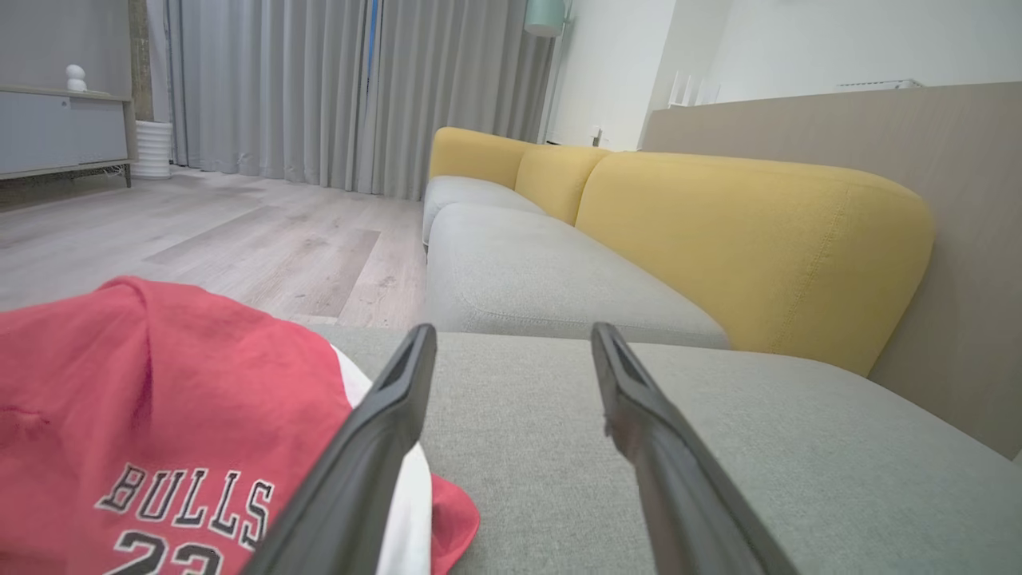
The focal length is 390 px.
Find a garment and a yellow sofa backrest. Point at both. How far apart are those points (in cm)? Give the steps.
Garment: pixel (176, 406), depth ≈ 15.5 cm
Yellow sofa backrest: pixel (789, 244), depth ≈ 71.5 cm
Offset across the image ≈ 67.2 cm
Depth offset = 71.5 − 15.5 = 56.0 cm
Distance = √(offset across the image² + depth offset²) = √(67.2² + 56.0²) = 87.5 cm
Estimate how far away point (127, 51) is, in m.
2.234
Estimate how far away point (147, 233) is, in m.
1.549
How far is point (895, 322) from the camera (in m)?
0.749
